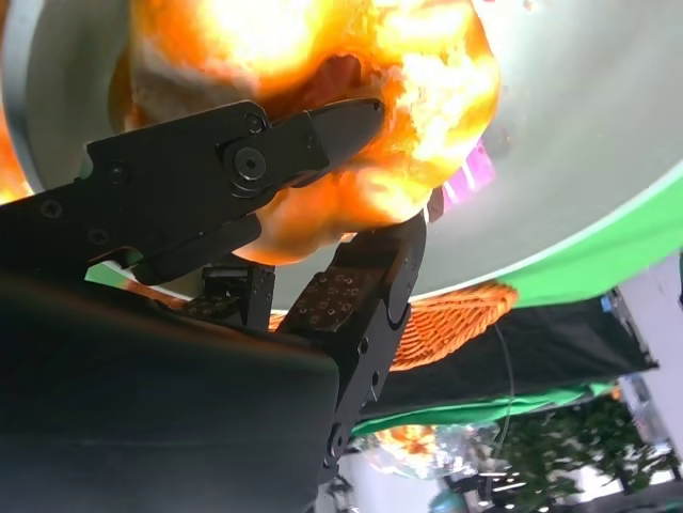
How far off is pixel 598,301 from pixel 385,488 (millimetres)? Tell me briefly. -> Somewhere around 1181 mm.
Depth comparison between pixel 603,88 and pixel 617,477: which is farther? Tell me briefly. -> pixel 617,477
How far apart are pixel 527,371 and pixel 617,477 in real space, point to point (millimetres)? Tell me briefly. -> ~3880 mm
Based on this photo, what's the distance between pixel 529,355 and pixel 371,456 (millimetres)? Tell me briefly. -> It comes to 437 mm.
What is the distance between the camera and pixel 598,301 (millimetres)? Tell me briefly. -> Roughly 1053 mm from the viewpoint.
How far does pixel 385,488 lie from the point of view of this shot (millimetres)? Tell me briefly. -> 1712 mm, roughly.
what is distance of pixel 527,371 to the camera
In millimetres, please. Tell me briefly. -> About 943 mm.
